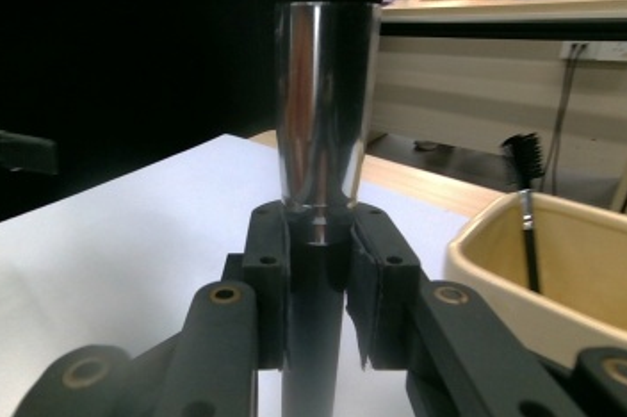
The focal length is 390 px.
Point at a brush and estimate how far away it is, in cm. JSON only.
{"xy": [521, 147], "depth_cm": 19.5}
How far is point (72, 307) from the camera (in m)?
0.328
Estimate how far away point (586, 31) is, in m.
0.798
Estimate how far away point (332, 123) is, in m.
0.072
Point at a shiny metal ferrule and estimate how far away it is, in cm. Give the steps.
Position in the image: (326, 31)
Edge pixels: (276, 122), (367, 122)
Span in pixels = 367 − 276 = 91 px
Physical span ≈ 1.7 cm
Depth = focal length × physical span ÷ span in pixels = 390 × 1.7 ÷ 91 = 7.3 cm
